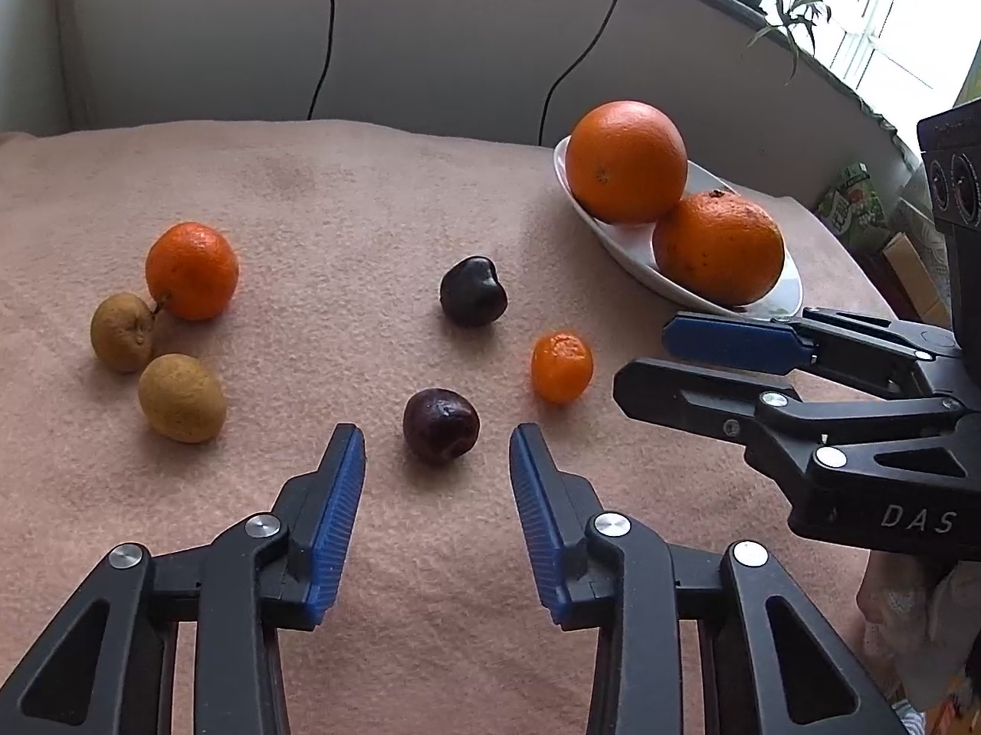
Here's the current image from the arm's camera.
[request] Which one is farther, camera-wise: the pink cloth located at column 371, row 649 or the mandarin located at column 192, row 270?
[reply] The mandarin.
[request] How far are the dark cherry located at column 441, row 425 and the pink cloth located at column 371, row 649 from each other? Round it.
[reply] Approx. 7 centimeters.
